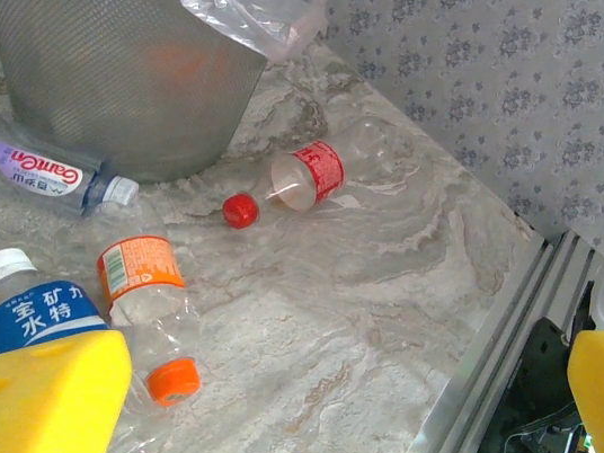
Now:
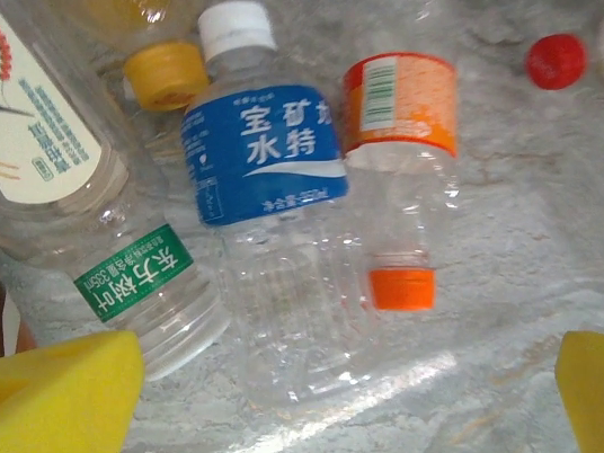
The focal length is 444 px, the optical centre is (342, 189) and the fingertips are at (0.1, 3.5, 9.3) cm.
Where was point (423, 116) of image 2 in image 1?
[145, 270]
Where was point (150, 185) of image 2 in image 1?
out of view
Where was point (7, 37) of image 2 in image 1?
out of view
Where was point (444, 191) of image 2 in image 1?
[183, 310]
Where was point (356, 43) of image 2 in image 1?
[99, 248]
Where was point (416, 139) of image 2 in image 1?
[144, 284]
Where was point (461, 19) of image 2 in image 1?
[178, 209]
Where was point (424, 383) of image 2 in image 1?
out of view
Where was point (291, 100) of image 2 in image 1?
[47, 291]
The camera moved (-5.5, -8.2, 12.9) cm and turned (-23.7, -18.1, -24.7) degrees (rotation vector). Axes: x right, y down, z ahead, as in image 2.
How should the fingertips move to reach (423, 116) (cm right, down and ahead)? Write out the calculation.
In image 1: (145, 270)
Lens distortion: small
Without the rotation = (145, 270) rotated by (23.7, 18.1, 24.7) degrees = (314, 31)
Shift in x = 314 - 423 = -109 px
Pixels from centre = 314 - 342 = -28 px
Depth = (focal length * move right - pixels from centre * move ahead) / shift = (444 * (-5.5) - (-28) * 12.9) / (-109) = (-2442 - (-361.2)) / (-109) = -2080.8 / (-109) = 19.1 cm
Right of the camera = (x - centre x) * depth / focal length = (423 - 342) * 19.1 / 444 = 3.5 cm
Down from the camera = (y - centre y) * depth / focal length = (116 - 189) * 19.1 / 444 = -3.1 cm
From the fingertips = (right, down, depth) - fingertips = (3.5, -3.1, 19.1) - (0.1, 3.5, 9.3) = (3.4, -6.6, 9.8) cm
Between the fingers? no
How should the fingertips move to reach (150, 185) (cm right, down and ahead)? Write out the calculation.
In image 1: out of view, so can't triangulate
Depth: about 17.2 cm
Right of the camera = (x - centre x) * depth / focal length = (150 - 342) * 17.2 / 444 = -7.4 cm
Down from the camera = (y - centre y) * depth / focal length = (185 - 189) * 17.2 / 444 = -0.2 cm
From the fingertips = (right, down, depth) - fingertips = (-7.4, -0.2, 17.2) - (0.1, 3.5, 9.3) = (-7.5, -3.7, 7.9) cm
Between the fingers? no
